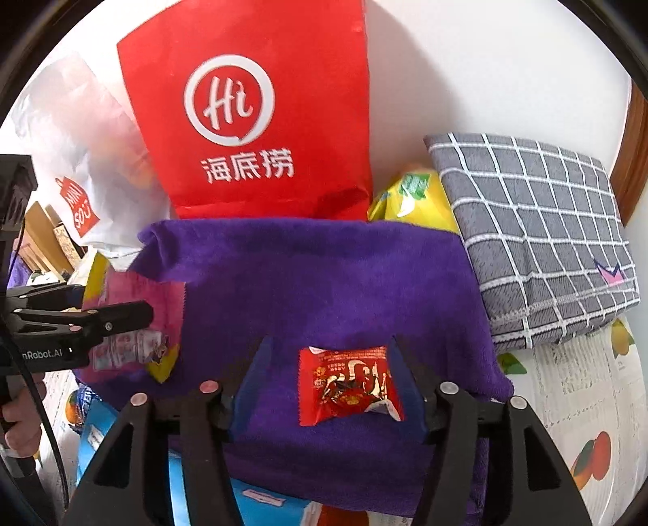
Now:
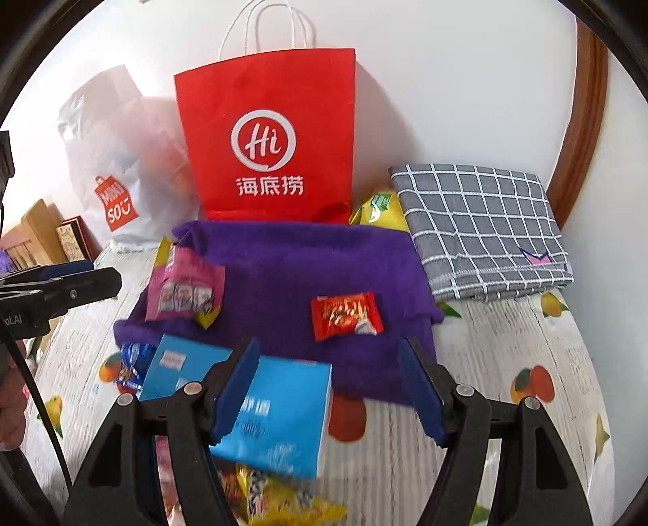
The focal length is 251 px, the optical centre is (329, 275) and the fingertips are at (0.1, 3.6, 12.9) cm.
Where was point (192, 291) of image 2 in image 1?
[134, 337]
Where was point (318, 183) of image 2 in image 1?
[314, 158]
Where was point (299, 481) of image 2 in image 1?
out of view
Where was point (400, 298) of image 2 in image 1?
[444, 340]
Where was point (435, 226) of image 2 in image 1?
[498, 227]
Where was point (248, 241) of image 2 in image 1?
[221, 246]
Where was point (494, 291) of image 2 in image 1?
[573, 332]
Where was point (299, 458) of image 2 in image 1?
out of view
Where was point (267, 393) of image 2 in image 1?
out of view
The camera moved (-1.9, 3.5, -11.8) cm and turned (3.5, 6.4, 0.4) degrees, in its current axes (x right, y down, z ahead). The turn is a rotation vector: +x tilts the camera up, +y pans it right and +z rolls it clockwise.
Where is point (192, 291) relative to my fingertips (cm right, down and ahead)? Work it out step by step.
Match in image 1: (134, 337)
Lens distortion: too large to triangulate
Estimated depth ≈ 23.5 cm
Right of the camera ≈ -14.4 cm
Down from the camera ≈ 1.7 cm
Offset = (right, down, depth) - fingertips = (-14.4, 1.7, 23.5) - (0.1, 3.6, 12.9) = (-14.5, -1.9, 10.6) cm
Between the fingers? no
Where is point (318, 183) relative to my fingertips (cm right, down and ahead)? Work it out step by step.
Match in image 1: (314, 158)
Lens distortion: small
Corrected for the turn = (314, 158) rotated by (-3.5, -6.4, -0.4) degrees = (286, 175)
Parallax in x = 286 - 318 = -32 px
Pixels from centre = 286 - 329 = -43 px
Depth = (focal length * move right - pixels from centre * move ahead) / parallax = (251 * (-1.9) - (-43) * (-11.8)) / (-32) = (-476.9 - 507.4) / (-32) = -984.3 / (-32) = 30.8 cm
Right of the camera ≈ -1.4 cm
Down from the camera ≈ -11.9 cm
Offset = (right, down, depth) - fingertips = (-1.4, -11.9, 30.8) - (0.1, 3.6, 12.9) = (-1.5, -15.5, 17.9) cm
Between the fingers? no
